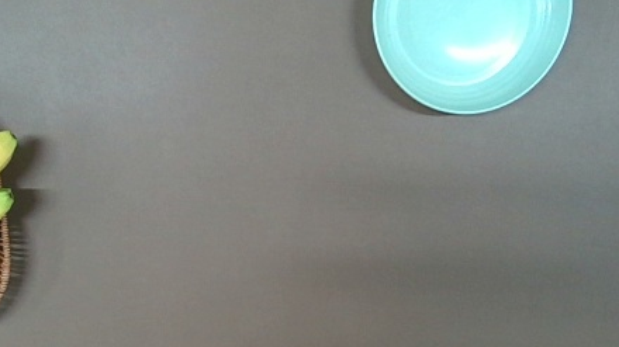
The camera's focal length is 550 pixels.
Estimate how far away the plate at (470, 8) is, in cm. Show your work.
Physical size ≈ 19.7 cm
Opposite edges: (373, 8), (571, 8)
Size in the image = 571 - 373 = 198 px
Depth = focal length · physical size / size in the image = 550 · 19.7 / 198 = 54.7 cm
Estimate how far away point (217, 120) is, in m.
0.584
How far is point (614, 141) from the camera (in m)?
0.587
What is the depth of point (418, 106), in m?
0.580
